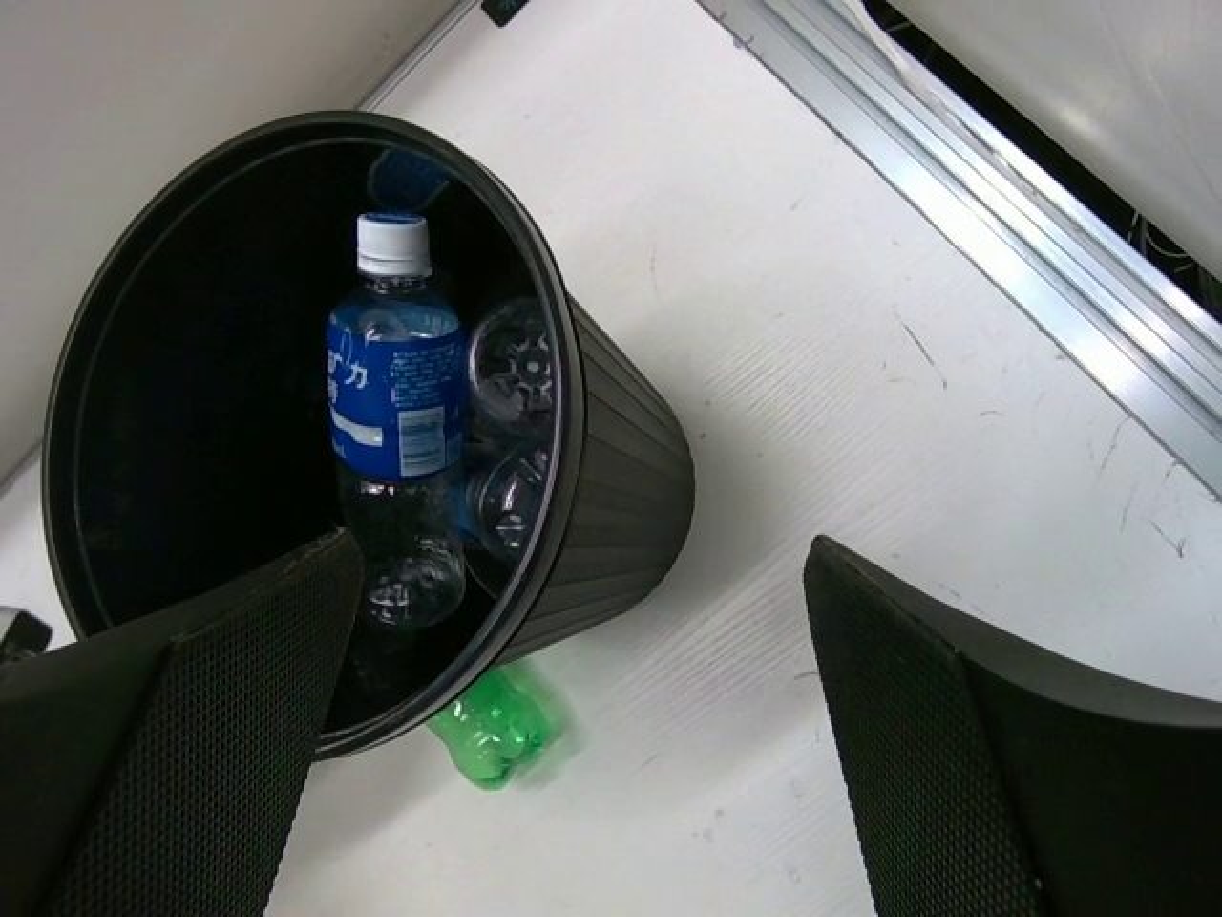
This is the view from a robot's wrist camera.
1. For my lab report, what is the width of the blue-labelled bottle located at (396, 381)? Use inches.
2.4 in.
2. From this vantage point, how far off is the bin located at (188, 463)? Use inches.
13.9 in.
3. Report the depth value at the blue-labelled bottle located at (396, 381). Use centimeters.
32.6 cm.
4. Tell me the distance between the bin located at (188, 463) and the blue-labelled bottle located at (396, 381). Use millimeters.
117 mm.
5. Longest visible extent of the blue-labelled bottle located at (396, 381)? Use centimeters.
18.8 cm.
